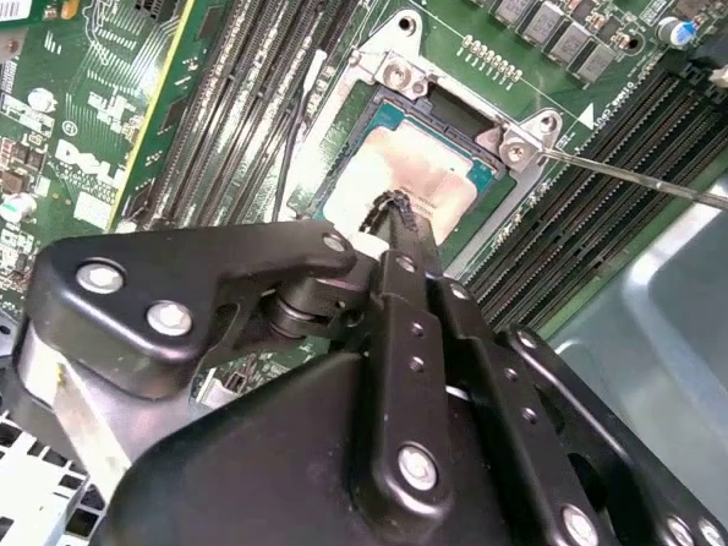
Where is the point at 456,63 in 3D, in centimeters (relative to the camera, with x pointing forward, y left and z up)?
(15.1, -2.9, 6.6)

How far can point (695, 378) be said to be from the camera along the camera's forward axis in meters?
0.15

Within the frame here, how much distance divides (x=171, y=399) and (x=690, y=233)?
0.18 m

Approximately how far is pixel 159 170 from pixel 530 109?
128mm

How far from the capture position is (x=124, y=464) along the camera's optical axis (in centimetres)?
6.2

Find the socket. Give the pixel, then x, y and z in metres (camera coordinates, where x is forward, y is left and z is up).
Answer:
[330, 134], at (0.164, 0.011, 0.047)

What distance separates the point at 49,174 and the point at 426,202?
139mm

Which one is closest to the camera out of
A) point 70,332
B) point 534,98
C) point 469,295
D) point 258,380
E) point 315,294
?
point 70,332

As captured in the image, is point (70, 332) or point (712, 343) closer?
point (70, 332)

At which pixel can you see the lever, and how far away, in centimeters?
[635,178], 11.9 centimeters

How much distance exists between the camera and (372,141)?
0.16m

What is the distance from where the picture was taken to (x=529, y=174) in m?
0.17

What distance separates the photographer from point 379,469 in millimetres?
62

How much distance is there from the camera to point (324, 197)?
0.565 feet

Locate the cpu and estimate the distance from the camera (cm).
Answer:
(419,173), 16.3 cm

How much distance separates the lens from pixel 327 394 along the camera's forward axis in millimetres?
79

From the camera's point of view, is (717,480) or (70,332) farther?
(717,480)

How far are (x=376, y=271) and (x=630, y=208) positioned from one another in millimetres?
107

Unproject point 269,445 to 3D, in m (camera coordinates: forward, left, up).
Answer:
(0.065, 0.013, -0.023)

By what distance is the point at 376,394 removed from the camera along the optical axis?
0.07m
